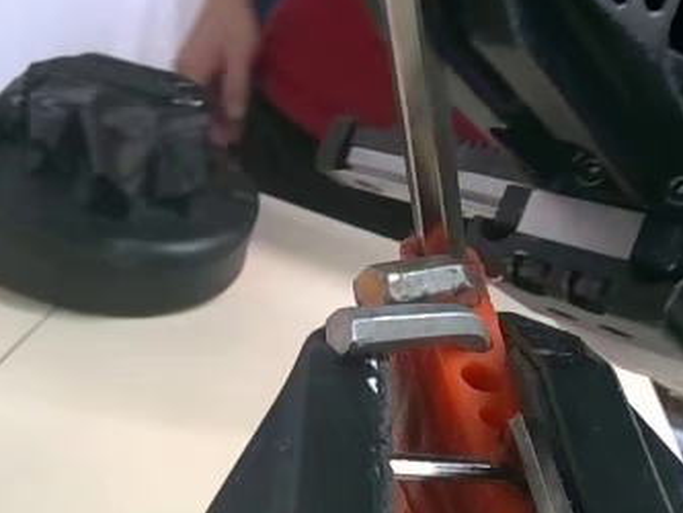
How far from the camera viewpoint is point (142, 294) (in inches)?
17.64

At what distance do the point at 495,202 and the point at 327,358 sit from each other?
2.12 inches

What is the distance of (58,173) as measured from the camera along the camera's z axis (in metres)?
0.445

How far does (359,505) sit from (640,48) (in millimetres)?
53

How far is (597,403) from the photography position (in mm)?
75

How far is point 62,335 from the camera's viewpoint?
419mm

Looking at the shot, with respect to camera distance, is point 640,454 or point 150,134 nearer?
point 640,454

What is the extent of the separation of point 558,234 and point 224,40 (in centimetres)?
64.5

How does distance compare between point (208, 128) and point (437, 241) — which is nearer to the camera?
point (437, 241)

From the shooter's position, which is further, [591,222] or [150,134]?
[150,134]

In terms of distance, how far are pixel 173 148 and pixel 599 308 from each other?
0.404 meters

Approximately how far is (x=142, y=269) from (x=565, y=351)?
38.1 cm

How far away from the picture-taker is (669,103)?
0.291 ft

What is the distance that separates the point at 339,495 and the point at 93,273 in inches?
15.35

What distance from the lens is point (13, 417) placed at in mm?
354

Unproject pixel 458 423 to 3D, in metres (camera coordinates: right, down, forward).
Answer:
(0.012, 0.017, 0.080)

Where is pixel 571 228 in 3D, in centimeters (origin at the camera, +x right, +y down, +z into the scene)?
(3.3, -0.4, 11.7)

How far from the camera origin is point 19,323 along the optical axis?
41.6cm

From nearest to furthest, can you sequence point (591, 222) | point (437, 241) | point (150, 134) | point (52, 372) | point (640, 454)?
point (640, 454)
point (437, 241)
point (591, 222)
point (52, 372)
point (150, 134)

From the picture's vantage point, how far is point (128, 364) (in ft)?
1.365

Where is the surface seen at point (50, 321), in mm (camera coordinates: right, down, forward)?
(-152, 34, 426)

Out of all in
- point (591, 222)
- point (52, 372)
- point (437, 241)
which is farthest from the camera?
point (52, 372)

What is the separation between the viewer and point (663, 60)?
84mm
